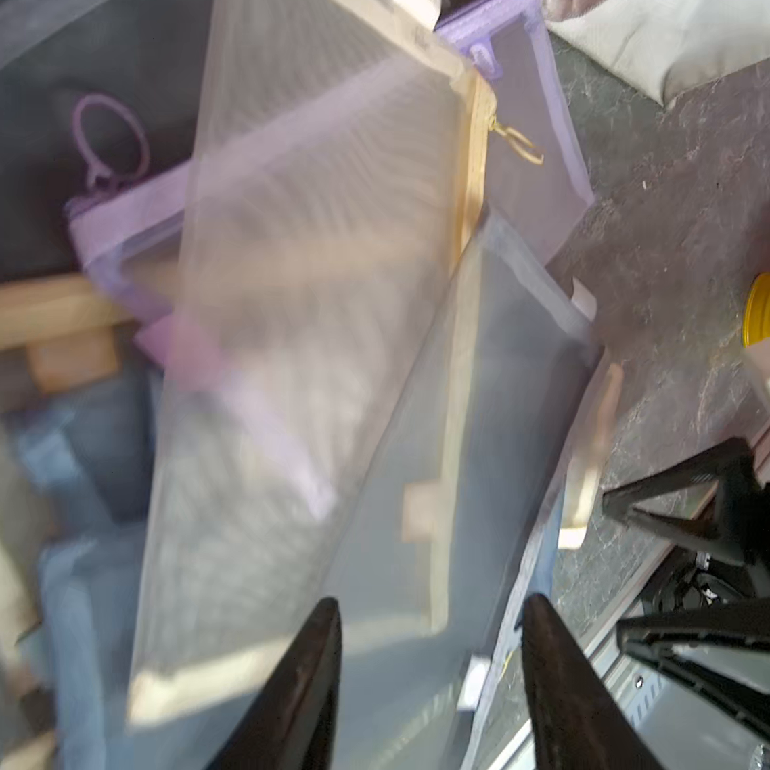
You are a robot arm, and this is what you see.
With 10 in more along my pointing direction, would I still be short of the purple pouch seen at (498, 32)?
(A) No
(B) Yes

A

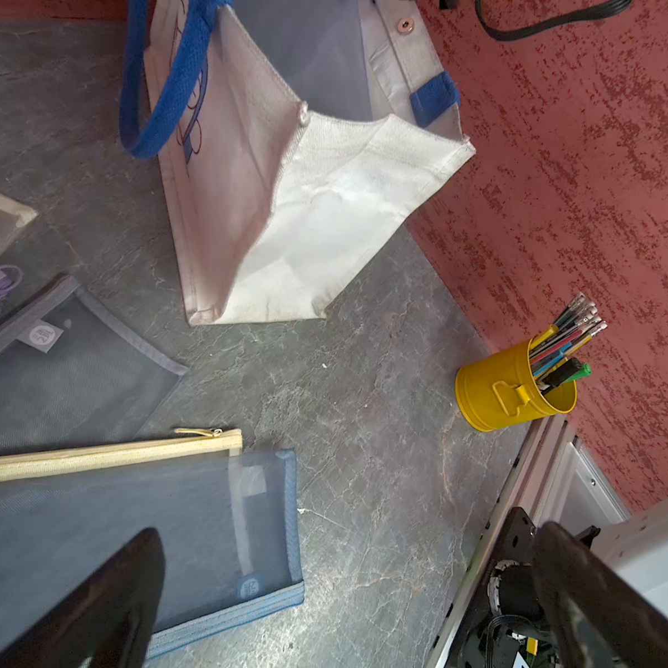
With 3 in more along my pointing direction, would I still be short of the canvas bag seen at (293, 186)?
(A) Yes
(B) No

A

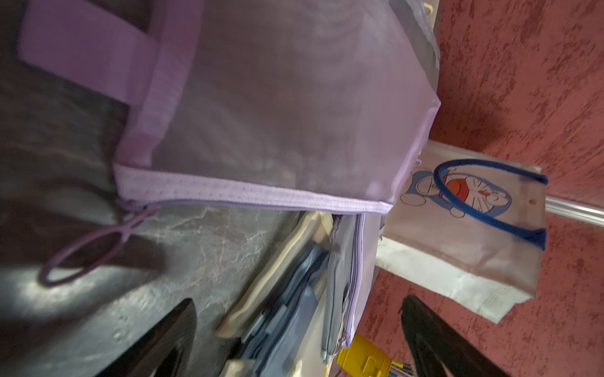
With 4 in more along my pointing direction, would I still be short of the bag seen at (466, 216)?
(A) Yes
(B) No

A

